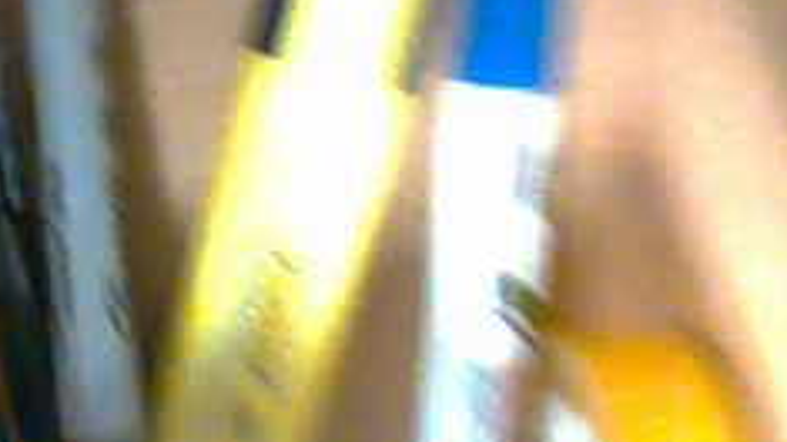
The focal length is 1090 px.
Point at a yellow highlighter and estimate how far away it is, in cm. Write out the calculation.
Pixel: (313, 142)
Edges: (219, 165), (384, 209)
Span in the image = sqrt((384 - 219)^2 + (209 - 165)^2) = 171 px
Actual span: about 2.6 cm
Distance = focal length * actual span / span in the image = 1090 * 2.6 / 171 = 16.6 cm
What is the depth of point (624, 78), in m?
0.17
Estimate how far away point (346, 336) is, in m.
0.18
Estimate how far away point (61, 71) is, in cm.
16.1
